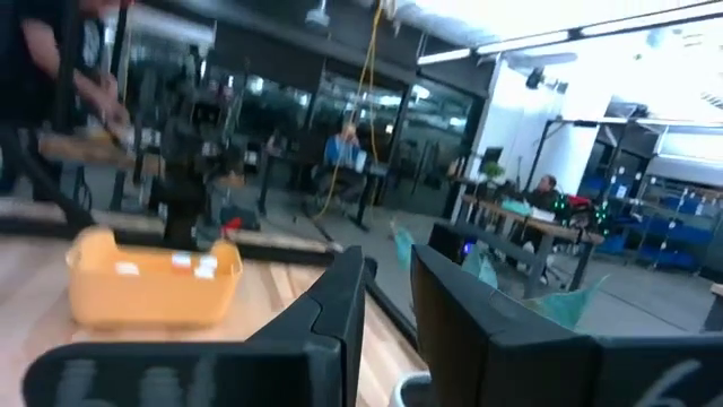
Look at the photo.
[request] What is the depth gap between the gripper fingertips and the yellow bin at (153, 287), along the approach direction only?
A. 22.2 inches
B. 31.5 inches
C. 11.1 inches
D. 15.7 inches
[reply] C
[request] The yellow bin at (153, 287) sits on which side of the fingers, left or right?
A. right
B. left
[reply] B
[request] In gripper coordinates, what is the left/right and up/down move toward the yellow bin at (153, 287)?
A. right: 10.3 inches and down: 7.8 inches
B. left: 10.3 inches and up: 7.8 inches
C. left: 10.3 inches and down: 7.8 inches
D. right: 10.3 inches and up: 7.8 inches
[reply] C
